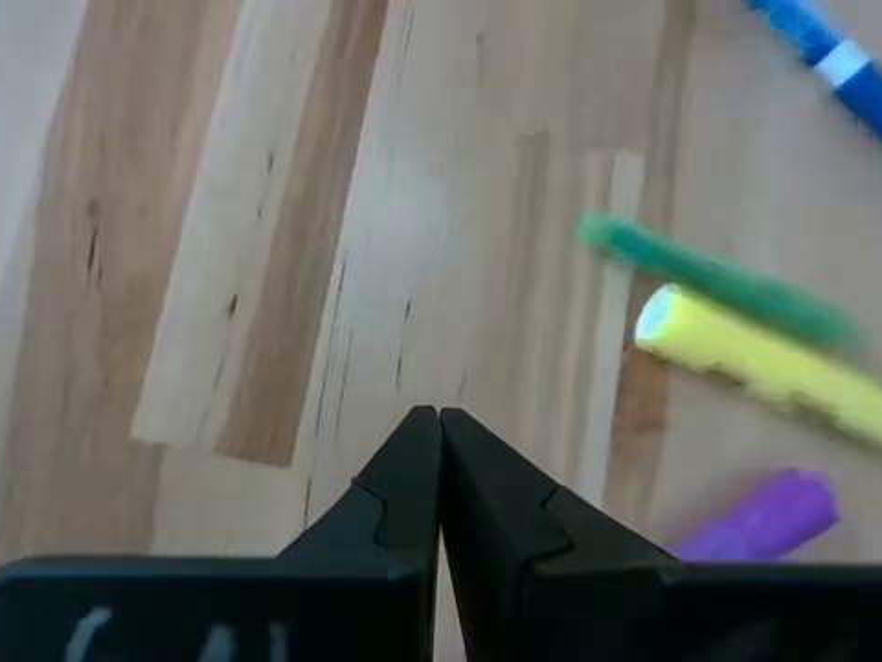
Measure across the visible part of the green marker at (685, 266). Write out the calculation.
Real size ≈ 9.4 cm
Endpoints: (581, 222), (862, 342)
Apparent size = sqrt((862 - 581)^2 + (342 - 222)^2) = 306 px
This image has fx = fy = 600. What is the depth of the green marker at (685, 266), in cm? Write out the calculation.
Depth = focal length * real size / apparent size = 600 * 9.4 / 306 = 18.4 cm
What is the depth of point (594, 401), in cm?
17.1
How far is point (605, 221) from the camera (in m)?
0.179
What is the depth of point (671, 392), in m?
0.173
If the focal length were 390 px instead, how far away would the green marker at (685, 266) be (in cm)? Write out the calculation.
Depth = focal length * real size / apparent size = 390 * 9.4 / 306 = 12.0 cm
